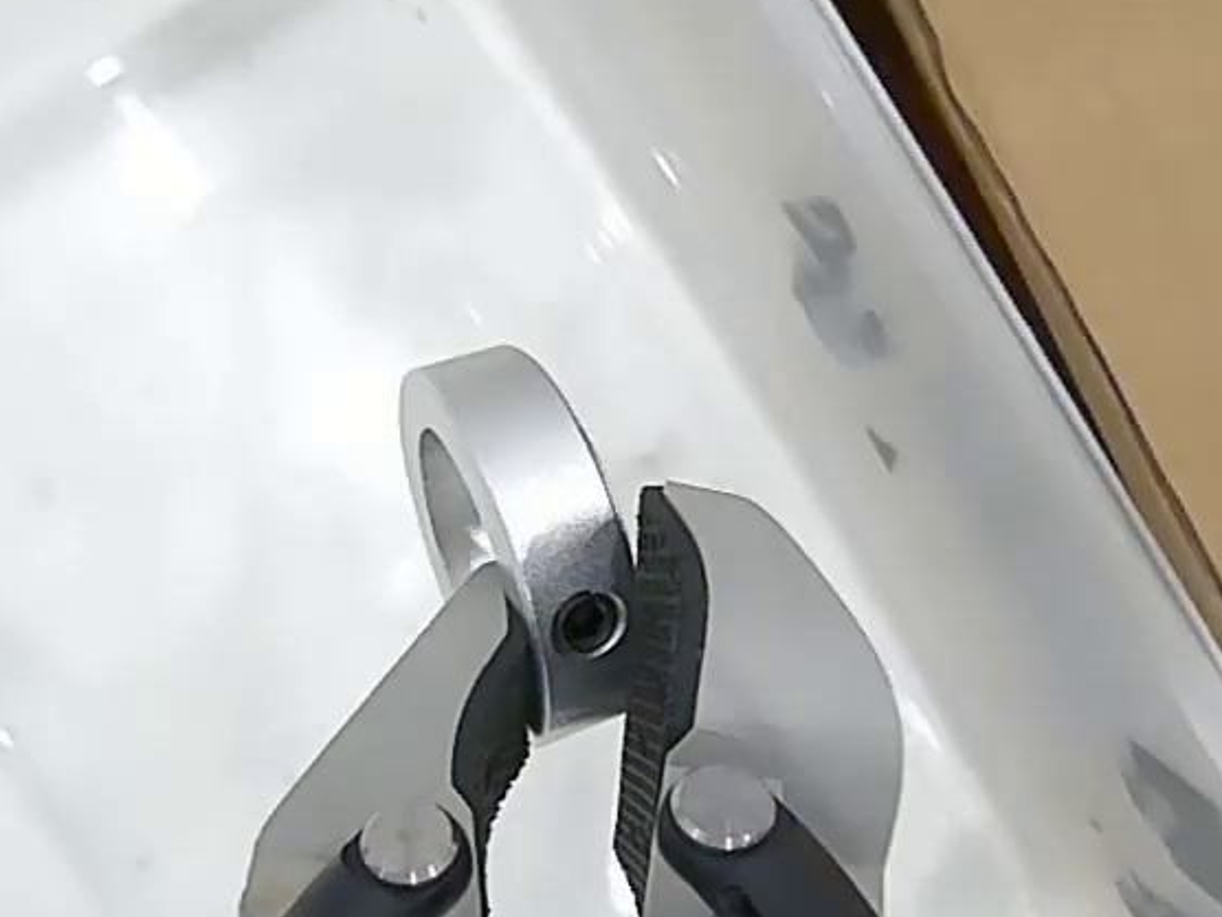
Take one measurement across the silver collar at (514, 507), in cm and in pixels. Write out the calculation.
Real span ≈ 4.6 cm
Opposite edges: (452, 359), (603, 720)
Span in the image = √((603 − 452)² + (720 − 359)²) = 391 px
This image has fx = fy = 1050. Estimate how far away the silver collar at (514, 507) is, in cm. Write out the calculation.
Depth = focal length × real span ÷ span in the image = 1050 × 4.6 ÷ 391 = 12.4 cm
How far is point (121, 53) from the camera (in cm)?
21.3
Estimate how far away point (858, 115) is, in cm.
13.0
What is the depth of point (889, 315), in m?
0.15
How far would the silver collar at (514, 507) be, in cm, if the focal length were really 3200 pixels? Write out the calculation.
Depth = focal length × real span ÷ span in the image = 3200 × 4.6 ÷ 391 = 37.6 cm
